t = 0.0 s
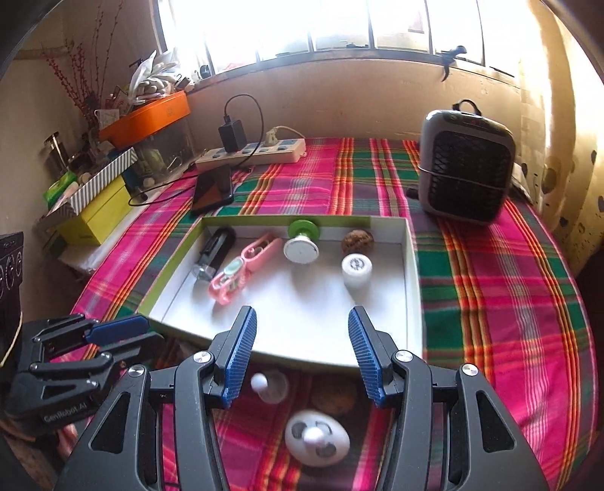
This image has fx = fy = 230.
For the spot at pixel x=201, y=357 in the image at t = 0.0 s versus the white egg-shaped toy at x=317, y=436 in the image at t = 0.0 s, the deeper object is the white egg-shaped toy at x=317, y=436 in the image at t = 0.0 s.
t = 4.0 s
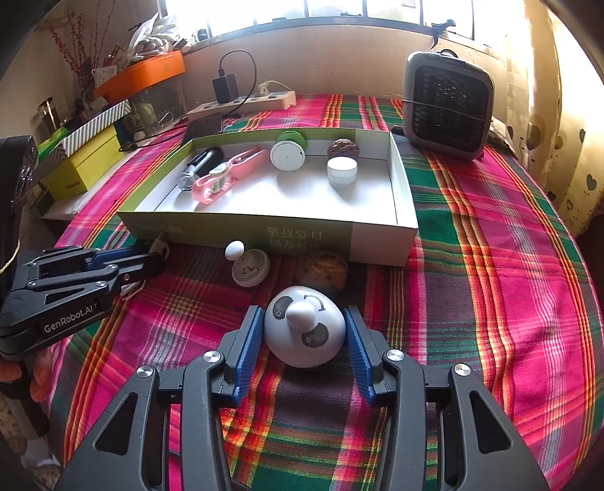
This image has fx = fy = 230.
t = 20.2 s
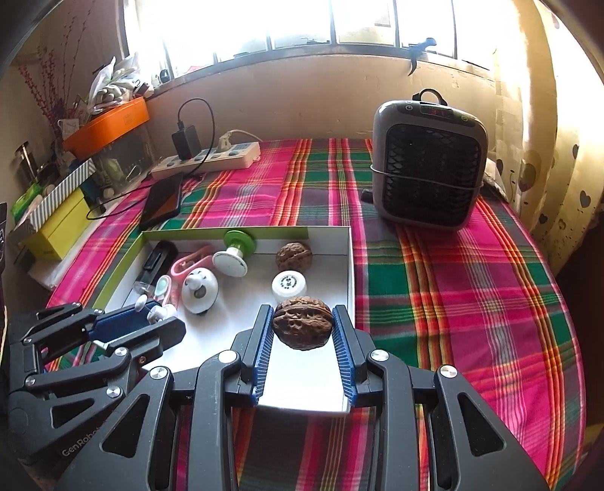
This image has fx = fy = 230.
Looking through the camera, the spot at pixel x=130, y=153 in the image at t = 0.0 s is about 39.2 centimeters away.
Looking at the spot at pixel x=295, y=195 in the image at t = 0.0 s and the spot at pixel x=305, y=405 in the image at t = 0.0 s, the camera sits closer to the spot at pixel x=305, y=405 in the image at t = 0.0 s.
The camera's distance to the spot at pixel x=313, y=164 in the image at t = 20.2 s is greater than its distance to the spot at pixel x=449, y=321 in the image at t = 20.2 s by 21.8 centimeters.
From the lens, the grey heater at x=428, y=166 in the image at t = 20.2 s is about 17.9 centimeters away.
